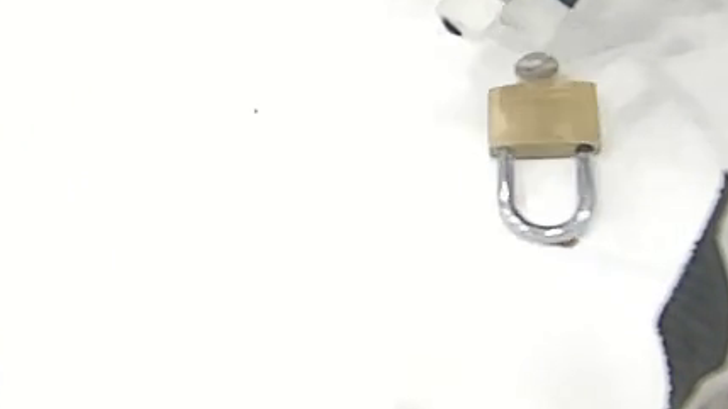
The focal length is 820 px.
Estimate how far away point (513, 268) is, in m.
0.304
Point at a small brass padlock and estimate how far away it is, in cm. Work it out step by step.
Location: (535, 119)
Edge pixels: (489, 150), (596, 150)
Size in pixels = 596 - 489 = 107 px
Real size ≈ 4.3 cm
Depth = focal length * real size / size in pixels = 820 * 4.3 / 107 = 33.0 cm
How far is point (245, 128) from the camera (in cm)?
38.0
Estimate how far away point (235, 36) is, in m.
0.421
